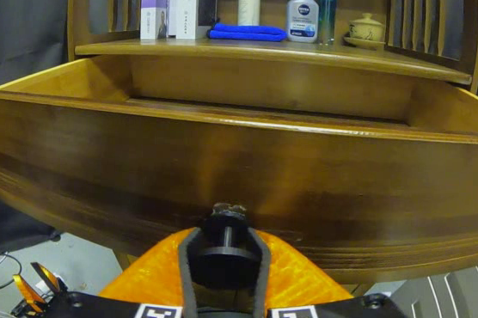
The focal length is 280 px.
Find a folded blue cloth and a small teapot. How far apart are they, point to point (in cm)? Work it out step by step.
Folded blue cloth: pixel (248, 31), depth ≈ 47.0 cm
Small teapot: pixel (365, 31), depth ≈ 49.1 cm
Difference in the image plane ≈ 24.0 cm
Depth difference = 49.1 − 47.0 = 2.1 cm
Straight-line distance = √(difference in the image plane² + depth difference²) = √(24.0² + 2.1²) = 24.1 cm
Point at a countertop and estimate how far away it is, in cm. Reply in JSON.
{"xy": [278, 52], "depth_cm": 30.1}
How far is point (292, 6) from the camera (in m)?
0.490
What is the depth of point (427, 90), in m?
0.328
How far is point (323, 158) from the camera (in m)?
0.122
